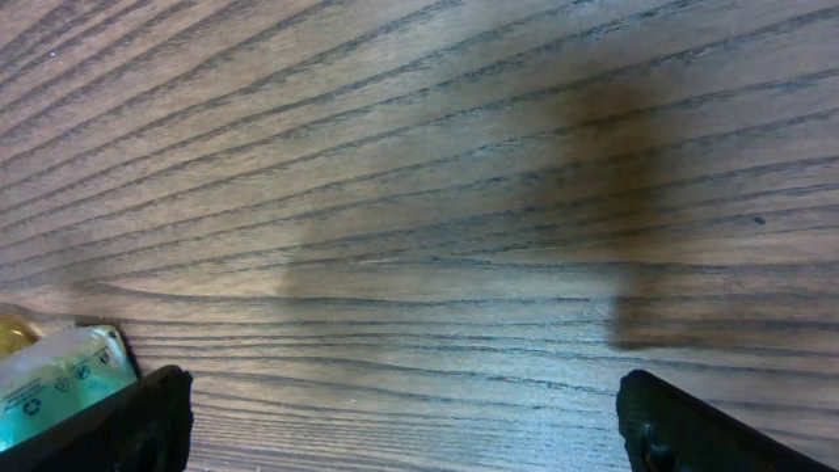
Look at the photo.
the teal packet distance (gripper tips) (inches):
5
